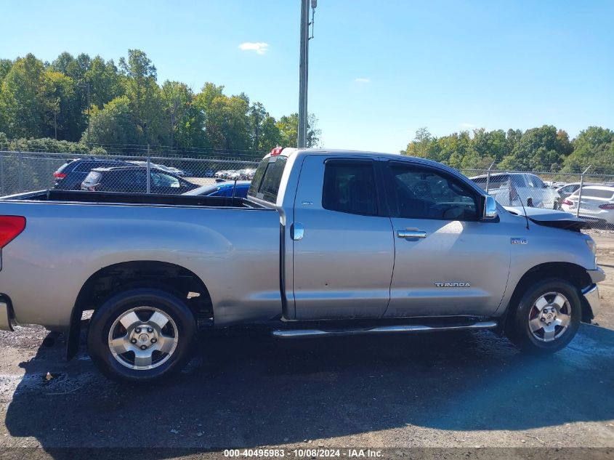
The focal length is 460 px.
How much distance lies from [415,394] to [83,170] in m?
13.5

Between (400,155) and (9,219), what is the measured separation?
335 centimetres

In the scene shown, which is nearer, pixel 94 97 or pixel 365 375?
pixel 365 375

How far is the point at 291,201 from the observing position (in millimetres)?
4023

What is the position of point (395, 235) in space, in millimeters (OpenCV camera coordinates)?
(796, 46, 4102)

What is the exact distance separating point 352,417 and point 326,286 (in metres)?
1.09

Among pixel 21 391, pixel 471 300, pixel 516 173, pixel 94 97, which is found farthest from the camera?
pixel 94 97

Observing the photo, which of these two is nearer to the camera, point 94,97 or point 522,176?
point 522,176

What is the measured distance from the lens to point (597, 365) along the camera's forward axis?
4504mm

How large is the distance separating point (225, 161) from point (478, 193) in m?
7.41

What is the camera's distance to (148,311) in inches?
145

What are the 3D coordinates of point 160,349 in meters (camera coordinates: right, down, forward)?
(-1.19, 0.97, 3.73)

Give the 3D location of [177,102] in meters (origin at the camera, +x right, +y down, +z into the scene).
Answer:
(-21.45, -21.09, 75.75)

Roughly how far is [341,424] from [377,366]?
112 cm

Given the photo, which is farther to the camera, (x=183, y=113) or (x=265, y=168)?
(x=183, y=113)

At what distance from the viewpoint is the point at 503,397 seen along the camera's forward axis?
12.4 feet

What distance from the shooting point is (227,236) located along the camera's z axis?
372cm

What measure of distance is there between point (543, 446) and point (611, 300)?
496cm

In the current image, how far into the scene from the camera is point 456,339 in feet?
16.8

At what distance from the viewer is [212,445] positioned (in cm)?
298

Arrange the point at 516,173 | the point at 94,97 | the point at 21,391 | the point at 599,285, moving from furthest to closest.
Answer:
the point at 94,97 > the point at 516,173 > the point at 599,285 > the point at 21,391

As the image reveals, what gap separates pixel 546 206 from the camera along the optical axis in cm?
1577

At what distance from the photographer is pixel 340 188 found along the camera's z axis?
418 cm
